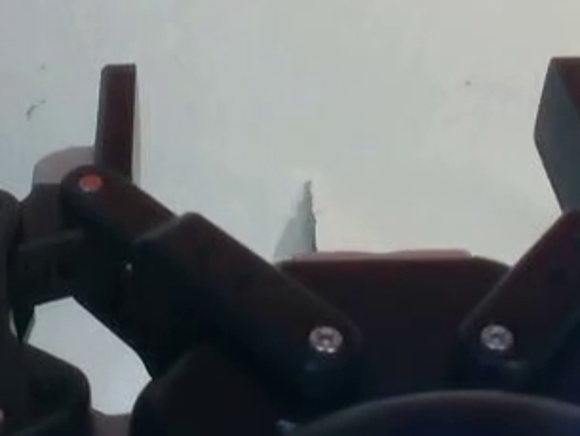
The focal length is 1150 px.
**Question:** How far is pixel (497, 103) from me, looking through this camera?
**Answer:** Estimated at 63.1cm.

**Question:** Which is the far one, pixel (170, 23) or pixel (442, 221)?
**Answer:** Looks like pixel (442, 221).

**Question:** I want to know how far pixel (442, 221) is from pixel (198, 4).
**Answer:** They're about 20.2cm apart.

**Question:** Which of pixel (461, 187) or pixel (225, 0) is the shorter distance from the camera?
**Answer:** Closer: pixel (225, 0)

